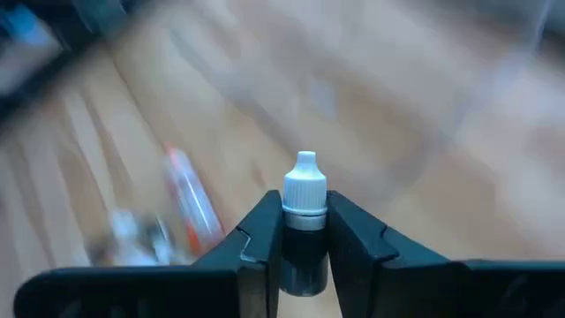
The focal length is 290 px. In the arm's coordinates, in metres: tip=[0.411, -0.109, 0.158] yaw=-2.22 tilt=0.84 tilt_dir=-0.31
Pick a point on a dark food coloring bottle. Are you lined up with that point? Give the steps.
Dark food coloring bottle: at (305, 231)
Where the gripper would land, going straight down: (309, 207)
Error right in the picture ≈ 0.003 m
Error up in the picture ≈ -0.012 m
Picture right, in the arm's axes = (cos(yaw), sin(yaw)) = (cos(-2.22), sin(-2.22)) = (-0.605, -0.797)
Picture up, in the arm's axes = (-sin(yaw), cos(yaw)) = (0.797, -0.605)
Move = error right × picture right + error up × picture up = 0.003 × (-0.605, -0.797) + (-0.012) × (0.797, -0.605) = (-0.011, 0.005) m
Goal = tip + move = (0.411, -0.109) + (-0.011, 0.005) = (0.400, -0.104) m
Distance to move = √((-0.011)² + 0.005²) = 0.012 m
Lined up (within 0.02 m)? 0.012 < 0.02, so yes
